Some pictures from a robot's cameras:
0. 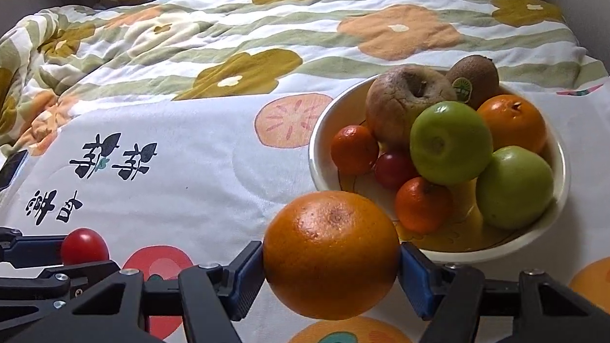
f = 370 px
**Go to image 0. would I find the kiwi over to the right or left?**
right

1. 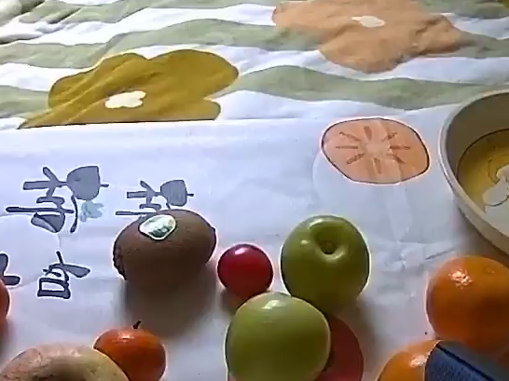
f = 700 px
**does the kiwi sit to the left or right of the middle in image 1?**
left

